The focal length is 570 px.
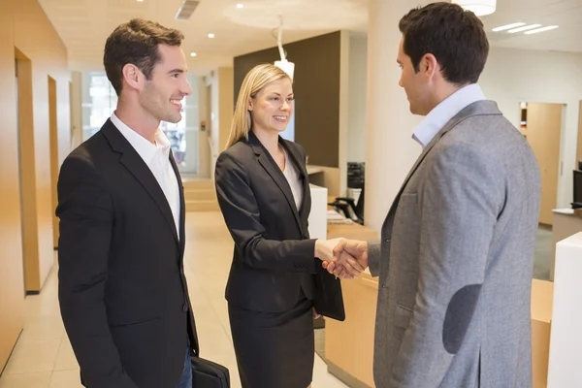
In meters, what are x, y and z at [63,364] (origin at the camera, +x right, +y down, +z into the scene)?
(-1.70, 1.27, 4.26)

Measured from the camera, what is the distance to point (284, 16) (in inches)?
320

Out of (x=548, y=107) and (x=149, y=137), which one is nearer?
(x=149, y=137)

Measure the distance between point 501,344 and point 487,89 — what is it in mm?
9909

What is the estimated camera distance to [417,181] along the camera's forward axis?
1384 mm

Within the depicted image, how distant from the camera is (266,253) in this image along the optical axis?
6.97 feet

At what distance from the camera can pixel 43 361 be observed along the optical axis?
431 centimetres

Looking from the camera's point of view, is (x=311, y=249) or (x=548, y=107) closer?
(x=311, y=249)

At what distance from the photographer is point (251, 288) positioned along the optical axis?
2227 millimetres

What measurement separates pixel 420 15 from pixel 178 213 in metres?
0.94

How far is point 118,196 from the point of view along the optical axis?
1.49m

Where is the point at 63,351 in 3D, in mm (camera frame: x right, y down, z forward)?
(-1805, 1251, 4512)

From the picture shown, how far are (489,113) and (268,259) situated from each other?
1.04 metres

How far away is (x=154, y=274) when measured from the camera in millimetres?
1607

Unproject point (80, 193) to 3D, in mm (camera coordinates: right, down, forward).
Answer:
(-525, -1, 1422)

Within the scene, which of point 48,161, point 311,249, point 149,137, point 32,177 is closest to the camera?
point 149,137

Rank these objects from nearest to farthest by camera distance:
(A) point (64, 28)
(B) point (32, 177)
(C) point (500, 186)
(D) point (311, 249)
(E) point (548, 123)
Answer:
(C) point (500, 186), (D) point (311, 249), (B) point (32, 177), (A) point (64, 28), (E) point (548, 123)

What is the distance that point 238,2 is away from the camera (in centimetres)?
732

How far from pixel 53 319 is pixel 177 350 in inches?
162

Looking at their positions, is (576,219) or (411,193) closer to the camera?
(411,193)

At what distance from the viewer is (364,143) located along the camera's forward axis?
984 cm

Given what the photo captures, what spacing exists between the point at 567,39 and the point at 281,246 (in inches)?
363

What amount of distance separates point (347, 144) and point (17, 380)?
6.71 meters
